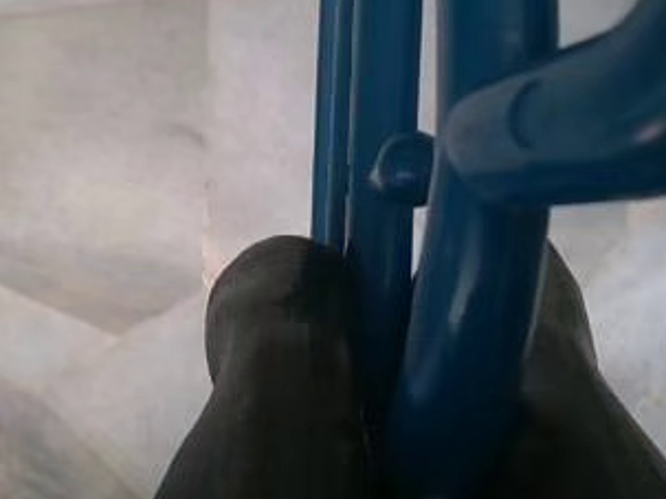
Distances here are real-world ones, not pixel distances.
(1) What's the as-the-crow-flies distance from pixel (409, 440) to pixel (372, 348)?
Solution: About 1.6 cm, straight-line.
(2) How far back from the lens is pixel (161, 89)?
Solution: That's 62.5 cm.
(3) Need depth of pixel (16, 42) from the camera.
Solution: It's roughly 63.8 cm from the lens.
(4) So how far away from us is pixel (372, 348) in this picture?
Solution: About 8.2 cm.
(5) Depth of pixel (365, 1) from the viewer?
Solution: It's roughly 9.3 cm from the lens.
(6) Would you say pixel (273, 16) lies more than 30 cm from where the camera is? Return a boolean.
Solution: true
